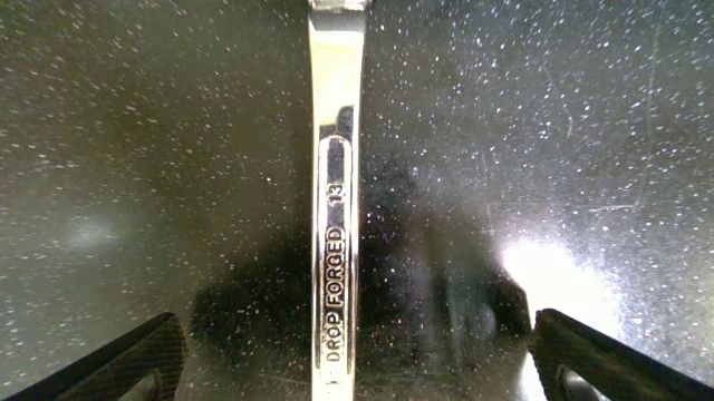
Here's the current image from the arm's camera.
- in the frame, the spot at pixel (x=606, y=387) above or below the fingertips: below
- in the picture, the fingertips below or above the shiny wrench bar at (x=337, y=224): below
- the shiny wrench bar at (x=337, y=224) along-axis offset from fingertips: 17 millimetres
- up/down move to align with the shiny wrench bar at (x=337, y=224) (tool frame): up: 24 millimetres
